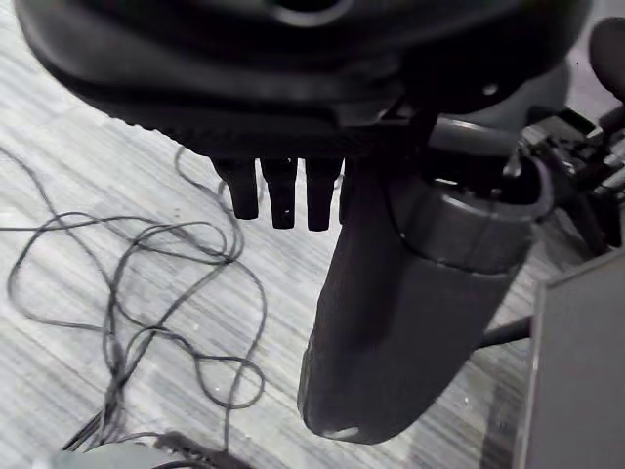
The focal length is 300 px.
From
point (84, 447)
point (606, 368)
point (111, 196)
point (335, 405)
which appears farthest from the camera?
point (111, 196)

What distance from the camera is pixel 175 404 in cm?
53.7

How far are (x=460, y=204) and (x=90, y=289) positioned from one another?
0.736 m

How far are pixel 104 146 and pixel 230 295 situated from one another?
20.75 inches

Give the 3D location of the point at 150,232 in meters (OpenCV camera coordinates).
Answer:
(-0.401, -0.036, 0.685)

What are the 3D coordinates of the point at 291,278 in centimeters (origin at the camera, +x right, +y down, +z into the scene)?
(-8.2, 7.5, 71.2)

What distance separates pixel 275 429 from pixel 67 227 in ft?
2.013

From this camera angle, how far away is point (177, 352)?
0.577m

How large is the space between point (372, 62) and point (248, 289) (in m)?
0.661

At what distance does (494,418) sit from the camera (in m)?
0.676

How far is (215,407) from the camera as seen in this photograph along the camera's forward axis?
0.550 meters

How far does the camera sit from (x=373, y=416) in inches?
3.86

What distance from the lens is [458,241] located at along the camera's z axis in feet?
0.200

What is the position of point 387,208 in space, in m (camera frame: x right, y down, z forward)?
(0.014, -0.009, 0.067)

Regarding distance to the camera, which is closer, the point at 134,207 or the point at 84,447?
the point at 84,447

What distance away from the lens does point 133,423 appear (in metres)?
0.508

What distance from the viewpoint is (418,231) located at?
2.46 inches

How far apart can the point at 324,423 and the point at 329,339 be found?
0.147 ft

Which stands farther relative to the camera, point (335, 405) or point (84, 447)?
point (84, 447)

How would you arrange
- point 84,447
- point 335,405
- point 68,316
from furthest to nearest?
point 68,316
point 84,447
point 335,405

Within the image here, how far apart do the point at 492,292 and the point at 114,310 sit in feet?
2.278

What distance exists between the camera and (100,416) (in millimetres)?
501
